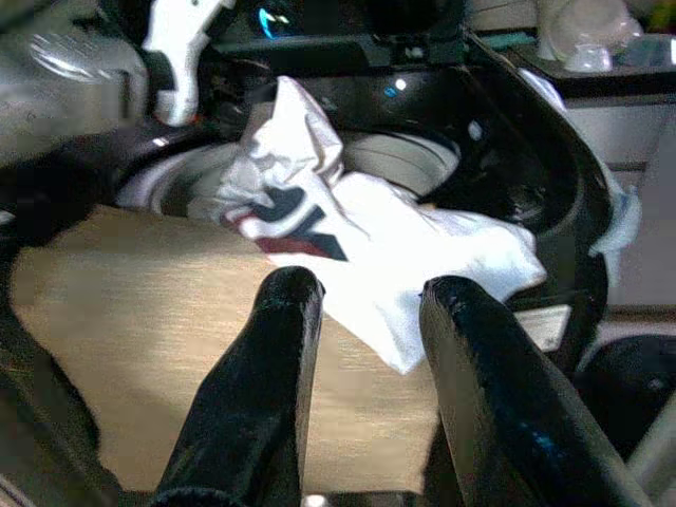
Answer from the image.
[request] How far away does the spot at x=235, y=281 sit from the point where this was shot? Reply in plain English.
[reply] It's 31 cm away.
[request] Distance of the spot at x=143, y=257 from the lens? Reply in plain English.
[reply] 32 cm, roughly.
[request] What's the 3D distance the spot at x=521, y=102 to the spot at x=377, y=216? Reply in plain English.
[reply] Roughly 22 cm in a straight line.
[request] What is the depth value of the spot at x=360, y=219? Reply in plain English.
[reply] It's 31 cm away.
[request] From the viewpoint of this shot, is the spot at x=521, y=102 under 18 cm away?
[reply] no
